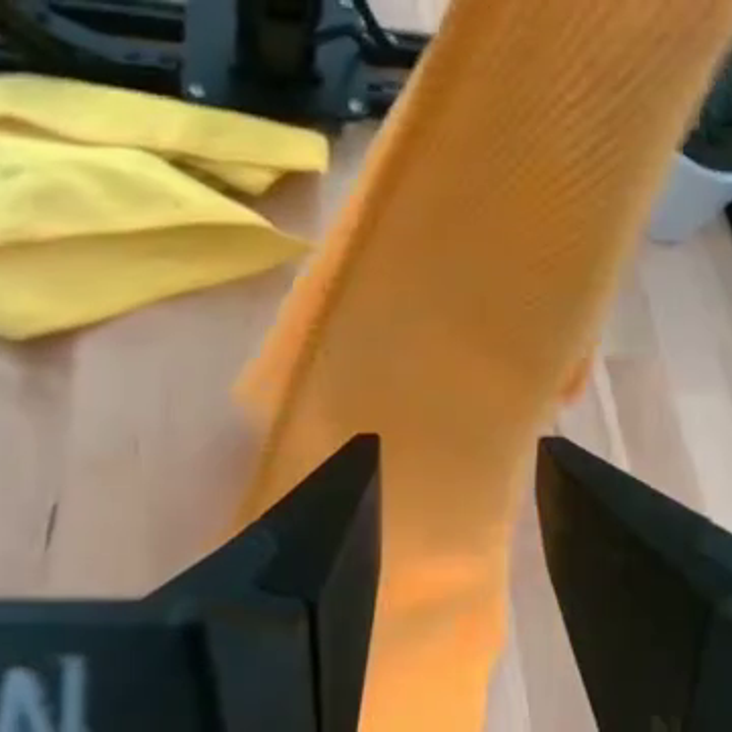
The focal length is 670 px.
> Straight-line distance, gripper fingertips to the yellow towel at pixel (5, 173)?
13.7 in away.
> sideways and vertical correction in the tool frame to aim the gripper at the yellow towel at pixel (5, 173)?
Move 8.6 in to the left and 1.1 in up.
